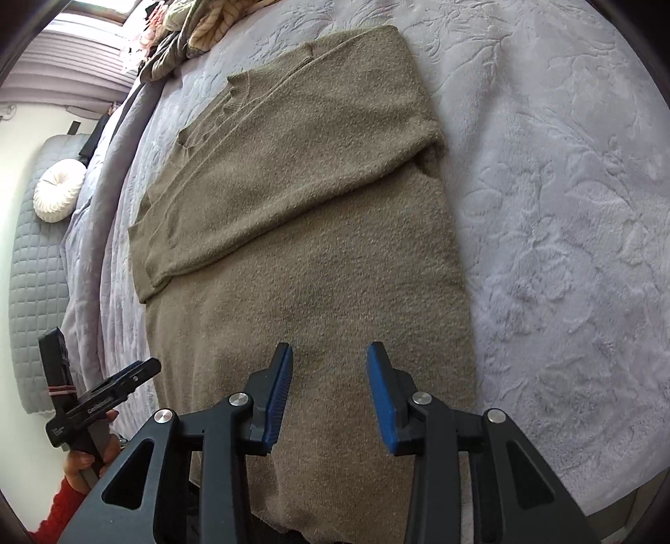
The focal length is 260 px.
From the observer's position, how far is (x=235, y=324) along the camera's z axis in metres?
0.187

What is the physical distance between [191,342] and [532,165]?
0.320m

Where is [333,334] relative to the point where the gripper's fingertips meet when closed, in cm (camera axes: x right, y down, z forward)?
(0.2, -0.7, 2.1)

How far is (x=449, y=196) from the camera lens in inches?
5.11

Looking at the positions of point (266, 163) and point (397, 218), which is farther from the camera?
point (266, 163)

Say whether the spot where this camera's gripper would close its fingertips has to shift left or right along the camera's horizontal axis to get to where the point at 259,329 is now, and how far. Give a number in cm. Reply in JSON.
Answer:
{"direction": "left", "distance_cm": 4.9}

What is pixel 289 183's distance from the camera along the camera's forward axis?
17.1 cm

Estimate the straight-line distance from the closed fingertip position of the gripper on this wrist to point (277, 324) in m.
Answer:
0.049

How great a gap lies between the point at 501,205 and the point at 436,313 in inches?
2.79

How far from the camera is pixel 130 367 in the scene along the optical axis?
0.211 metres

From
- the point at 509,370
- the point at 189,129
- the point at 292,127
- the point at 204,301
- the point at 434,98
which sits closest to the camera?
the point at 509,370

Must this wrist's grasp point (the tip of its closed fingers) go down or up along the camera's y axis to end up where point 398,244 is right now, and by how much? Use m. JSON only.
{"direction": "up", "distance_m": 0.058}

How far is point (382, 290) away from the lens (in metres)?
0.140

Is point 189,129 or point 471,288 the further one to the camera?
point 189,129

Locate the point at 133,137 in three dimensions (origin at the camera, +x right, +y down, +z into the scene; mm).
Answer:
(-486, -365, 418)

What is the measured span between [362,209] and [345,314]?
0.063m

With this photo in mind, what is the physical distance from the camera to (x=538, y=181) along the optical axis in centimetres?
9.9

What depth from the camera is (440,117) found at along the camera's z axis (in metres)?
0.130

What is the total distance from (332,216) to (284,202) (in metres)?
0.038

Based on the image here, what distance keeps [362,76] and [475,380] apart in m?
0.209

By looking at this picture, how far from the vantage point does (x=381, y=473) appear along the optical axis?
125 millimetres

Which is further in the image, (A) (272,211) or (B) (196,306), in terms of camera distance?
(B) (196,306)

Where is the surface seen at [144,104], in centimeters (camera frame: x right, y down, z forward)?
(-46.4, -45.1, 39.7)

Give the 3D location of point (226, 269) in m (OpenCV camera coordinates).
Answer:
(-0.088, -0.012, 0.207)

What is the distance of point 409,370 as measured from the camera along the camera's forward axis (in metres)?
0.131

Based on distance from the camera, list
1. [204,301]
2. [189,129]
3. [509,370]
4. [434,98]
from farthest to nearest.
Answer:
[189,129]
[204,301]
[434,98]
[509,370]

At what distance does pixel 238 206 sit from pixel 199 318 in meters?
0.114
